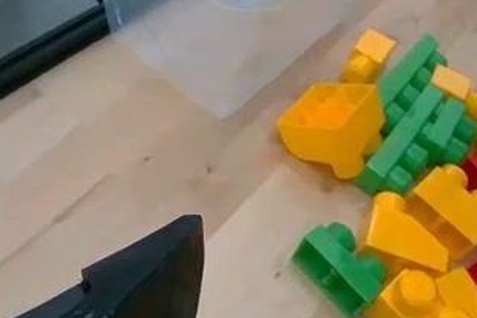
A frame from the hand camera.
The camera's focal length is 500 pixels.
1. is the yellow-orange block near <329, 125> down or up from the yellow block near <374, 47> in the photo? one word answer
Down.
2. i want the yellow-orange block near <329, 125> where the green block near <349, 278> is. how far left/right, up/down and forward/back in camera terms?
0.4 in right, 4.3 in down, 2.0 in back.
3. Can you confirm whether the yellow-orange block near <329, 125> is wider than 7 in? Reply YES or NO.
NO.
4. In this wrist photo, which way must the yellow block near <374, 47> be shifted sideways to sit at the horizontal centre?
Left.
